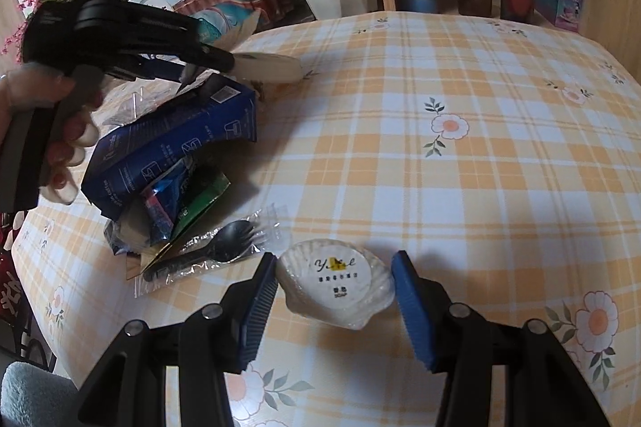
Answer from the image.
> What's the span of the scallop-shaped white soap along its longest direction? In cm, please.
5.1 cm
> Depth estimate for the scallop-shaped white soap, please. In cm, please.
10.7 cm
> In this picture, how far from the camera is the blue box at (135, 153)? In cm, please.
15.2 cm
